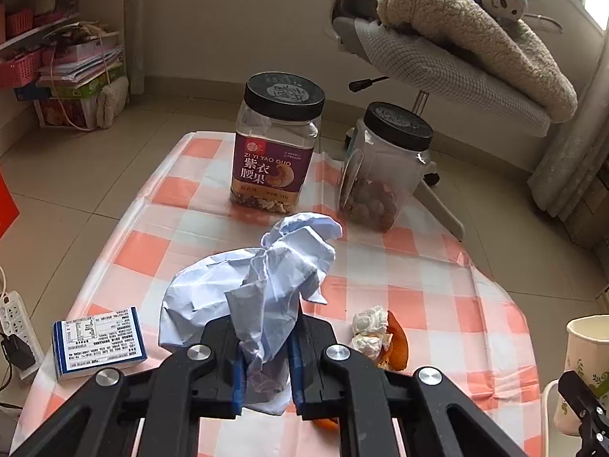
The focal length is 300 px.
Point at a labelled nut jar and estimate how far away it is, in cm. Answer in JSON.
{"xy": [278, 117], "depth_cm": 30.2}
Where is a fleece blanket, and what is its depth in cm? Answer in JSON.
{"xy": [428, 4], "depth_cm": 30.4}
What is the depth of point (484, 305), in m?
0.33
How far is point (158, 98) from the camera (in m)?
1.18
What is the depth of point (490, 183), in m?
1.11
